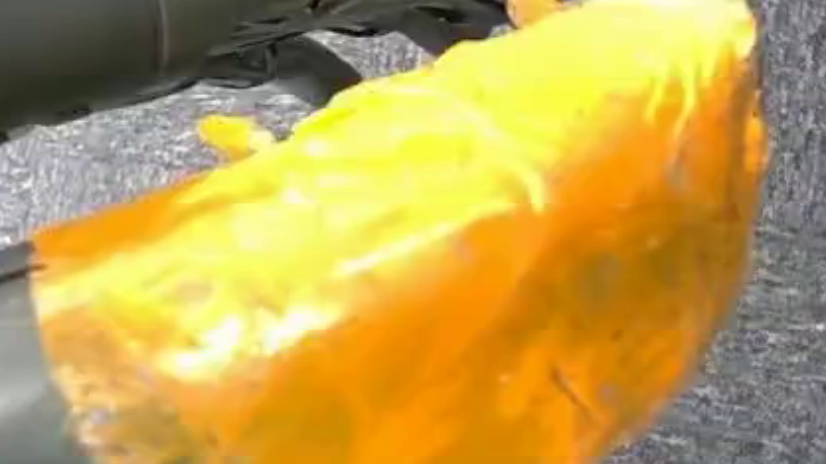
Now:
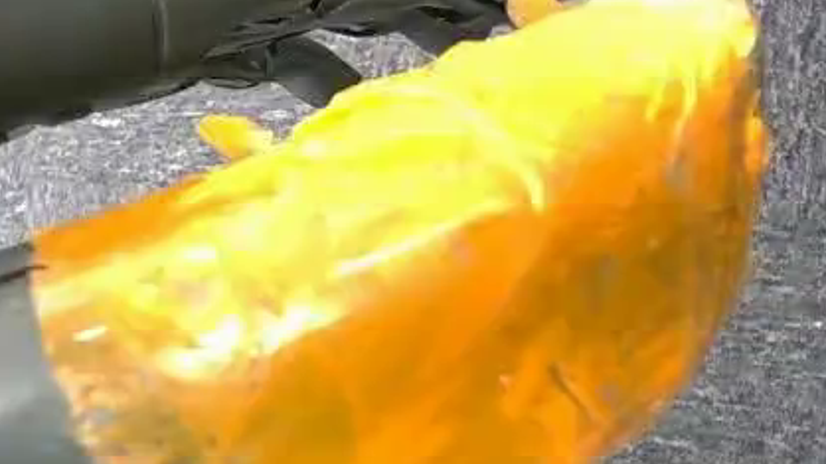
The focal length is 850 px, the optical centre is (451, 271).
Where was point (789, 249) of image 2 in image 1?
[793, 251]
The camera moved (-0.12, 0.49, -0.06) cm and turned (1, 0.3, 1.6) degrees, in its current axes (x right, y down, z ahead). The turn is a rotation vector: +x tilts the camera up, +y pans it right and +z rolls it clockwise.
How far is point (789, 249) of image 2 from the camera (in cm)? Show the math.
Match in image 1: (793, 251)
Lens distortion: small
With the camera's turn undone = (793, 251) rotated by (-1, -0.3, -1.6) degrees = (787, 256)
Disparity in y = 256 - 249 = 7 px, too small to triangulate
Depth by eye ≈ 53.2 cm
